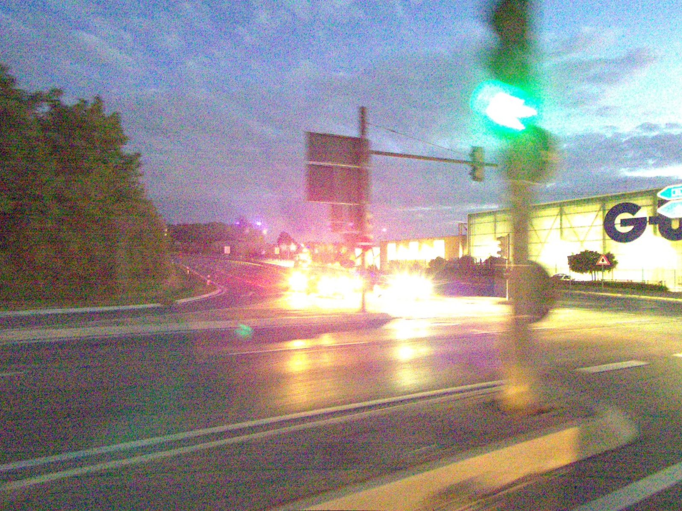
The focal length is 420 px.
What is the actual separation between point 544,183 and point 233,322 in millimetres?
9238

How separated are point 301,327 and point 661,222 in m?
56.2

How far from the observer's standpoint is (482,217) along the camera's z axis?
245 feet

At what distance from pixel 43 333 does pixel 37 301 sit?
41.2 feet

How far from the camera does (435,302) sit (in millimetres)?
22515

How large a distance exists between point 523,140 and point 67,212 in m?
23.1

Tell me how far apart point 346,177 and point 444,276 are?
127 ft

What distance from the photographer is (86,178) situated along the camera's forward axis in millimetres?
23697

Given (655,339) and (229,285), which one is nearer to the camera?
(655,339)

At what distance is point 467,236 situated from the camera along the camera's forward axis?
77.1m

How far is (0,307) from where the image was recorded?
16.2 metres

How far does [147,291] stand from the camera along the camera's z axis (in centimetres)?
3004

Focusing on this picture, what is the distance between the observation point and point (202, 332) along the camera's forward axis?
10.2 m

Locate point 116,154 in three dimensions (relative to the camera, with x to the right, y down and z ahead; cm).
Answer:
(-1575, -677, 2931)

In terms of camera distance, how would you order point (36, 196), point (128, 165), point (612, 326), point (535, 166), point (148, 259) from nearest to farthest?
point (535, 166) < point (612, 326) < point (36, 196) < point (128, 165) < point (148, 259)

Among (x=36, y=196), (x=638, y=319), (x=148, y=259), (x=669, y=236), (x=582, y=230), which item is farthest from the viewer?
(x=582, y=230)

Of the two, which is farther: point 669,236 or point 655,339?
point 669,236

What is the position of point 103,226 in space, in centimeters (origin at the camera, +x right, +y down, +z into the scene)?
(-1556, -182, 2744)

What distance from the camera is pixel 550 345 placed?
8.61 meters

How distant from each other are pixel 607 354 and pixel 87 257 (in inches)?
946

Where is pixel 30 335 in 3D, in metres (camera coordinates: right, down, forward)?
(-6.87, 1.71, 9.24)

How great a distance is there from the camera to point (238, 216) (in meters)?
12.5
